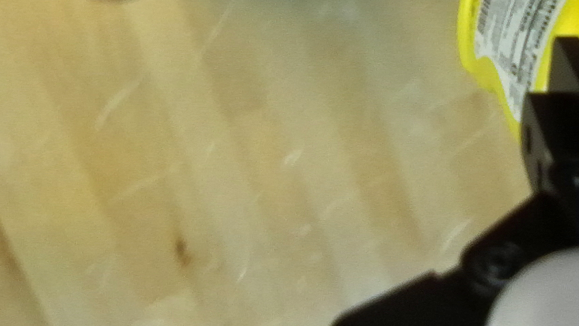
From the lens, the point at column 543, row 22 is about 173 mm away.
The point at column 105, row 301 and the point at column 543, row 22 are 352 mm apart.
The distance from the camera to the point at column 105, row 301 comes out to 459 mm.
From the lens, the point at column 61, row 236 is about 446 mm away.
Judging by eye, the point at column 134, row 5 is 395 mm from the camera.
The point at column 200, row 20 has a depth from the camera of 396 mm.
